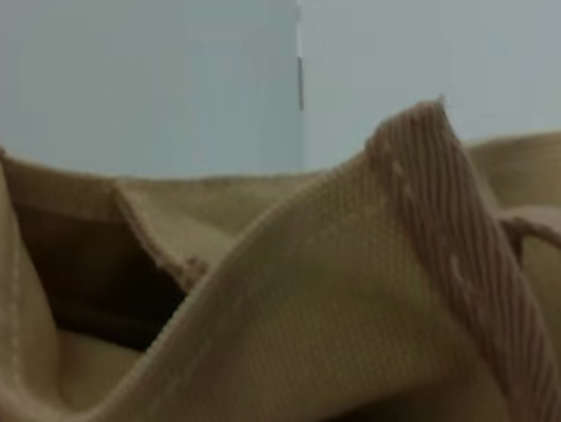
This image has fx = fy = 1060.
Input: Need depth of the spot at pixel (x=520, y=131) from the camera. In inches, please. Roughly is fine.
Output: 34 inches
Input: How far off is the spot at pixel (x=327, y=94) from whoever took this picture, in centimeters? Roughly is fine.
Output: 92 centimeters
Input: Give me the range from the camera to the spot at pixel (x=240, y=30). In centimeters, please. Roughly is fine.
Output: 85 centimeters
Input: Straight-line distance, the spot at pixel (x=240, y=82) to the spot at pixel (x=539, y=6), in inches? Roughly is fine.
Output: 9 inches
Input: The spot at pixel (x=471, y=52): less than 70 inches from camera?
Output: yes
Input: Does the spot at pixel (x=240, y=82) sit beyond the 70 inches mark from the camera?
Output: no
